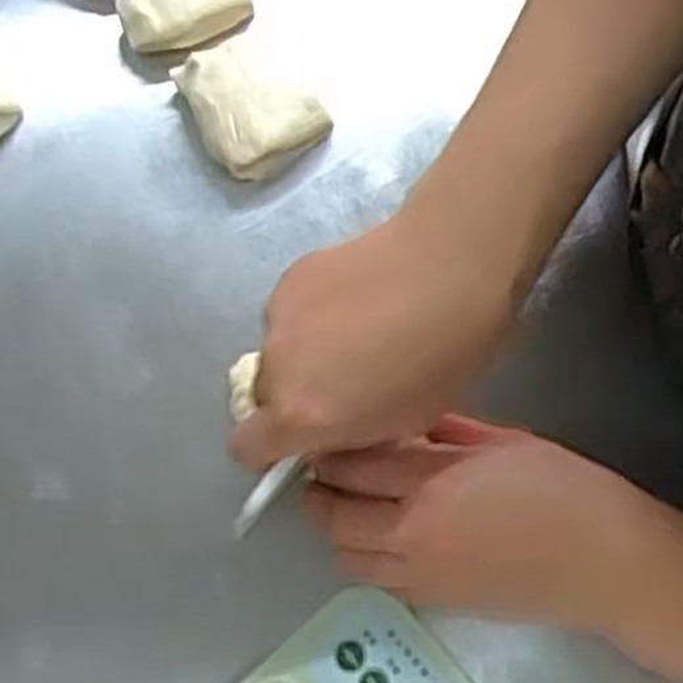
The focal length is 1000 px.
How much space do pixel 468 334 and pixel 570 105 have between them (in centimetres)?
8.3

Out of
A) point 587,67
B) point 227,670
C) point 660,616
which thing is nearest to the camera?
point 587,67

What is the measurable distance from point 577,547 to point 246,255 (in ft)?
0.69

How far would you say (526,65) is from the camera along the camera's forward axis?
32.8cm

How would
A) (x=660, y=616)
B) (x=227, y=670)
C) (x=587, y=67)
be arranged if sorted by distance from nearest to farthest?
(x=587, y=67) → (x=660, y=616) → (x=227, y=670)

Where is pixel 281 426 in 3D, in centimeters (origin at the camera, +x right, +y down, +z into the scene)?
(-2.1, 2.9, 34.8)

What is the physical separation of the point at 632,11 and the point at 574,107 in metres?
0.03

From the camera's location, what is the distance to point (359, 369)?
1.131 feet

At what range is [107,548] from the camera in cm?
46.5

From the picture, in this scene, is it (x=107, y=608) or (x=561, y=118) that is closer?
(x=561, y=118)

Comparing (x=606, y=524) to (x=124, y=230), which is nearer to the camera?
(x=606, y=524)

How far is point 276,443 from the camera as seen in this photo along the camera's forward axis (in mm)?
358

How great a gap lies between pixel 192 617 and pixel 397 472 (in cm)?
13.3

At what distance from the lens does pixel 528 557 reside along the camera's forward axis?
375 millimetres

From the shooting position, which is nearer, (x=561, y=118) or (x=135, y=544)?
(x=561, y=118)

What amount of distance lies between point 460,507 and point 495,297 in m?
0.09

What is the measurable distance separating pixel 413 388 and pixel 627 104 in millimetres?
118

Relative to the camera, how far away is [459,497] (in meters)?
0.38

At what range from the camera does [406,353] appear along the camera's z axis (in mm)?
343

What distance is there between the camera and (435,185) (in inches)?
13.39

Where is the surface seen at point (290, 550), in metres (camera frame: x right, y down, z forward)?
(-0.023, 0.095, 0.463)

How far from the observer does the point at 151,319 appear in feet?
1.56

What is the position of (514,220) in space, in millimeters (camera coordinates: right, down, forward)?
(58, -41, 334)
